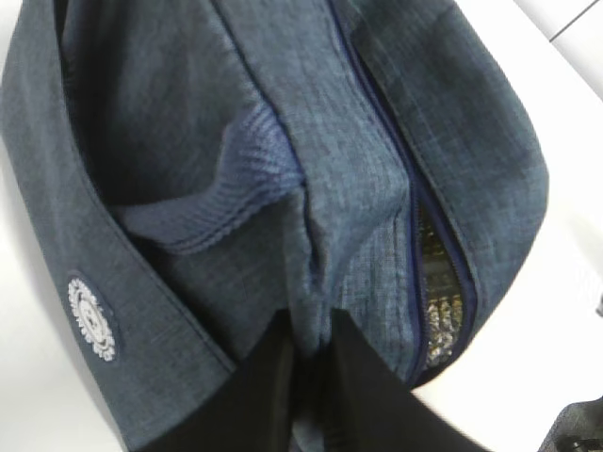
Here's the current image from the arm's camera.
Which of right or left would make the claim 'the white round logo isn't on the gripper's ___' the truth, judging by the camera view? Right
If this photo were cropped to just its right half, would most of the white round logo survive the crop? No
